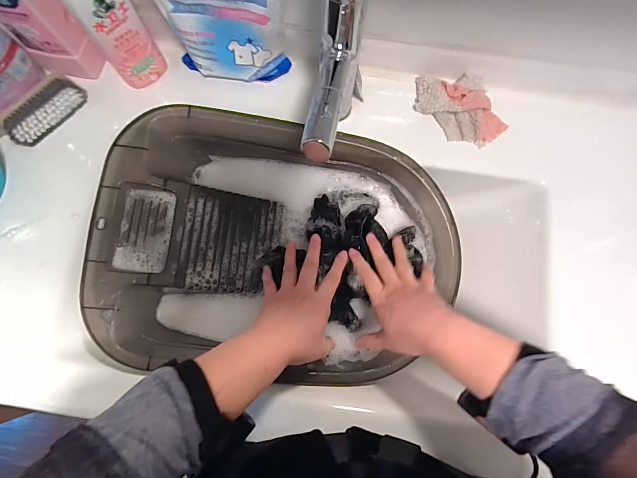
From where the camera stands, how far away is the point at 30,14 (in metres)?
0.382

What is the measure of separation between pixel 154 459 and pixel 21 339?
0.292 meters

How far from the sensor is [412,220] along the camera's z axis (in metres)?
0.509

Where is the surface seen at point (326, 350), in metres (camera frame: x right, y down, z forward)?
(0.009, 0.134, 0.407)

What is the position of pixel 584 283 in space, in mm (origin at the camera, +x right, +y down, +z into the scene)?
(466, 77, 591)

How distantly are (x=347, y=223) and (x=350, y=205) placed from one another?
0.043m

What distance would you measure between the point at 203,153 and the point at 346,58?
0.854ft

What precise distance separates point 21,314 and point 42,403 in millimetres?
113

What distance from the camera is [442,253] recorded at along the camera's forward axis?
1.566 feet

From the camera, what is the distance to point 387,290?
1.364 feet

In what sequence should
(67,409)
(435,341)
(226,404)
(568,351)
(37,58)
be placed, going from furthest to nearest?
(568,351), (37,58), (67,409), (435,341), (226,404)

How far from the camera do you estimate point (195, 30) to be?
1.359 ft

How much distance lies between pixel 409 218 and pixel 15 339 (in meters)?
0.533

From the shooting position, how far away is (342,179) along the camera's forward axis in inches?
20.07

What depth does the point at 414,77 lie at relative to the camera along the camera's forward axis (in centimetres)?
49.1

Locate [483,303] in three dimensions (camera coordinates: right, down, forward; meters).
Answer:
(0.258, 0.100, 0.526)

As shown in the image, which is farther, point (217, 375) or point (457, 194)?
point (457, 194)

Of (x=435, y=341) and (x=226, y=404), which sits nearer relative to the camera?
(x=226, y=404)

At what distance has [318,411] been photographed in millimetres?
384

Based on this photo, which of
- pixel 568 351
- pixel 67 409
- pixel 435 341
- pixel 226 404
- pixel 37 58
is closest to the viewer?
pixel 226 404

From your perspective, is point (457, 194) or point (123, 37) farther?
point (457, 194)

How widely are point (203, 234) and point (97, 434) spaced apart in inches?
10.03

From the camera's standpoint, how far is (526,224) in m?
0.471
